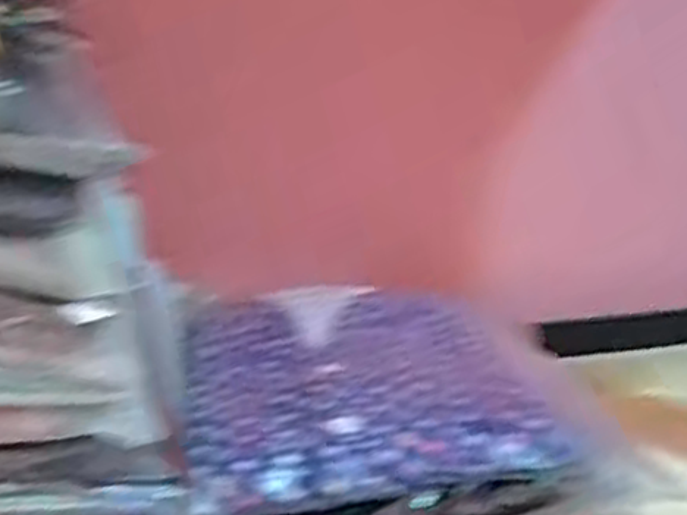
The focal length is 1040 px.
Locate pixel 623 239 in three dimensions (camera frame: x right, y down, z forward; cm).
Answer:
(31.0, -2.0, 114.0)

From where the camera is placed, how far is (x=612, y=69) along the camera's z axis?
3.616ft

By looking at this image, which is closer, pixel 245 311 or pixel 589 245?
pixel 245 311

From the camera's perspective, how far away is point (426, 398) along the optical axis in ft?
2.128

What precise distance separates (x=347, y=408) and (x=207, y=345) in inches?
6.41

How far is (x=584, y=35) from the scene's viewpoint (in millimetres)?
1115

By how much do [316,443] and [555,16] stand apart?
676 millimetres

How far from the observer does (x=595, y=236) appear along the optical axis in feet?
3.797

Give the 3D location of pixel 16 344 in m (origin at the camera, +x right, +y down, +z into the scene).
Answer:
(-0.150, 0.040, 0.490)

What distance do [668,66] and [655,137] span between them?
0.076m

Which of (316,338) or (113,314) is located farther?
(316,338)

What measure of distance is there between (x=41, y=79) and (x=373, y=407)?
10.77 inches

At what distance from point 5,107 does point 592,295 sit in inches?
32.01

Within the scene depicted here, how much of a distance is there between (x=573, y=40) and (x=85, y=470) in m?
0.786

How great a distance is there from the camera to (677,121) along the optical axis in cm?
106.4

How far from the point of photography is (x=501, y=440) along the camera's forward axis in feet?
1.988

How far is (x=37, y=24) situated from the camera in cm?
51.2

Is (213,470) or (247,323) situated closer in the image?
(213,470)

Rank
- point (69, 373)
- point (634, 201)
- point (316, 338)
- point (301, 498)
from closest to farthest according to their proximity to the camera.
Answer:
point (69, 373)
point (301, 498)
point (316, 338)
point (634, 201)

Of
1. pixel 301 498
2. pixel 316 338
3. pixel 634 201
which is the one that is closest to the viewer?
pixel 301 498

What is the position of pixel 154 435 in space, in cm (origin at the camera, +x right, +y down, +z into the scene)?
(-9.2, 8.7, 51.6)

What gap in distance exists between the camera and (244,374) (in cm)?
70.5

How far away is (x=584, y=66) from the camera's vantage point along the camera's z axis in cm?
112.4
